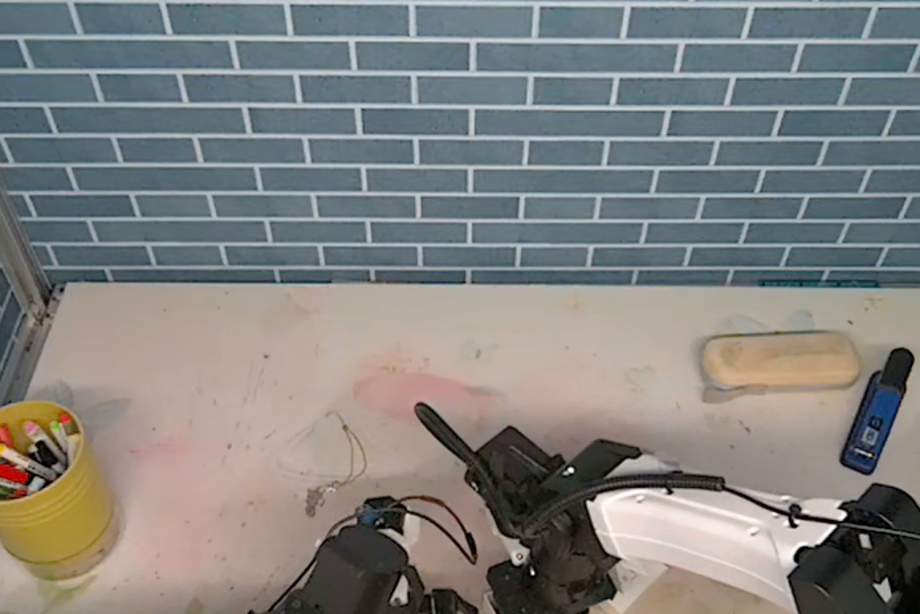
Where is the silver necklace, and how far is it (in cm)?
(313, 500), 103.6 cm
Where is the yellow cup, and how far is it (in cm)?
(65, 527), 89.5 cm
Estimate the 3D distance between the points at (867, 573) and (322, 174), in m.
0.773
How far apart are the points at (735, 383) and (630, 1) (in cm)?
42.8
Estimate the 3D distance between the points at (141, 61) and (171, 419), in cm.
38.7
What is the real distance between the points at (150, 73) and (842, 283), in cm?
89.0
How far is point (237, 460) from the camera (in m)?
1.074
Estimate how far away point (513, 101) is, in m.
1.060
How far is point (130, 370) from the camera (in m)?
1.159
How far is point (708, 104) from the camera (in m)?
1.067
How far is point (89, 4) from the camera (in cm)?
97.6
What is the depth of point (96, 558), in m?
0.980
